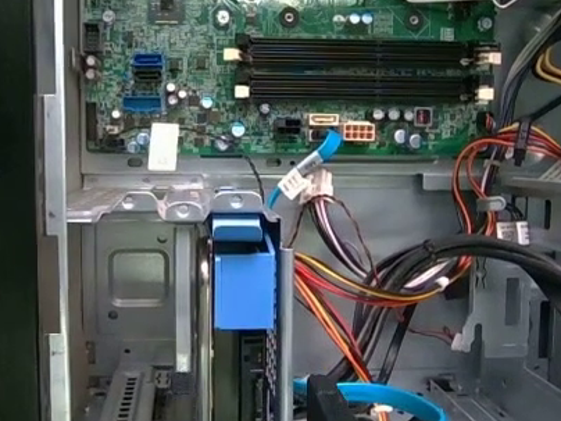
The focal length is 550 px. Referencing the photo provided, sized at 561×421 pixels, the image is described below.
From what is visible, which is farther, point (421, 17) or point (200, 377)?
point (421, 17)

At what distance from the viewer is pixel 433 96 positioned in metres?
0.335

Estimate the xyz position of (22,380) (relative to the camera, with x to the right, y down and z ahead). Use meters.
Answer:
(-0.080, 0.053, 0.164)

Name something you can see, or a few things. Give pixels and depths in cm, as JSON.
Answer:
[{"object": "disk", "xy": [243, 393], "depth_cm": 19.8}]

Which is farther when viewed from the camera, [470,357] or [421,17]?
[470,357]

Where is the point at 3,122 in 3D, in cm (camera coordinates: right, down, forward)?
(-8.3, -2.6, 15.5)

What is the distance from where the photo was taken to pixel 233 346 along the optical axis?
0.196 meters

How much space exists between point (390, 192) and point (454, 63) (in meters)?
0.085

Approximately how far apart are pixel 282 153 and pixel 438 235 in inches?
4.52

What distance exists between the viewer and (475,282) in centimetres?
31.0

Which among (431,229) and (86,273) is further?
(431,229)

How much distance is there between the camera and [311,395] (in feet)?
0.472

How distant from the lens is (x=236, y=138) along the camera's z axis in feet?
1.050

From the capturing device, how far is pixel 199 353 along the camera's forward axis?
7.79 inches

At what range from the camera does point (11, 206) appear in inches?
6.22

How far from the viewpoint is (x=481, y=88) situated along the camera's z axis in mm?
324

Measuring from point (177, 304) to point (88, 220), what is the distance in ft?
0.139

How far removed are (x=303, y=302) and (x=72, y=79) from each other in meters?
0.174
